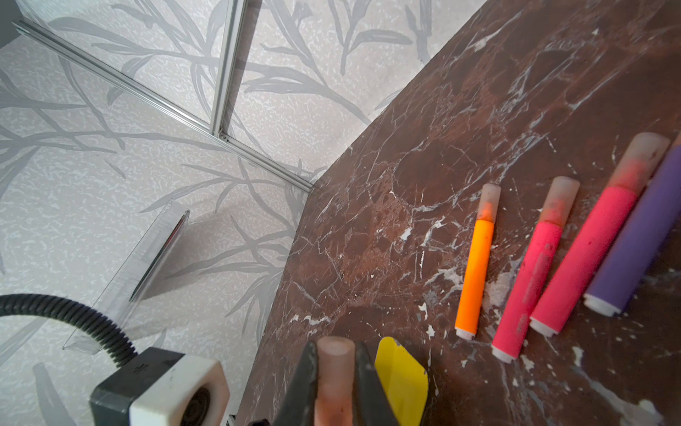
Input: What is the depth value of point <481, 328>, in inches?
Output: roughly 7.7 inches
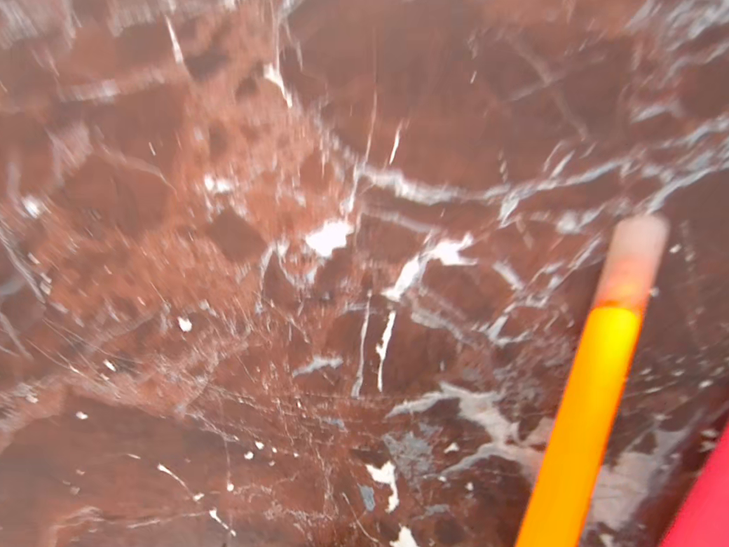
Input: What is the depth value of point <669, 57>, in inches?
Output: roughly 10.1 inches
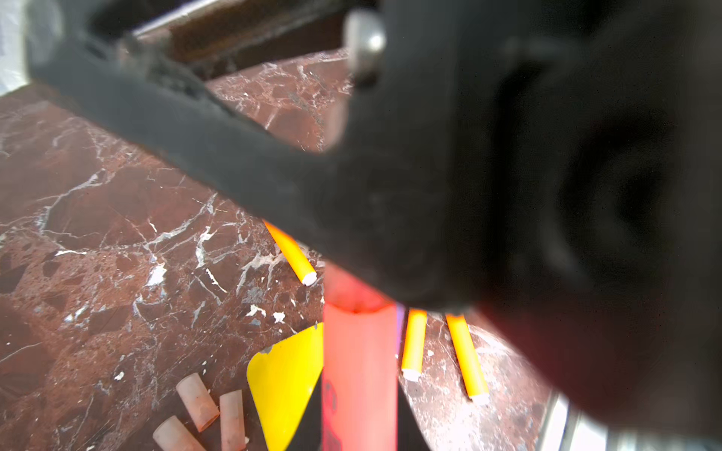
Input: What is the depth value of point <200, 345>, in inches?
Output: roughly 8.5 inches
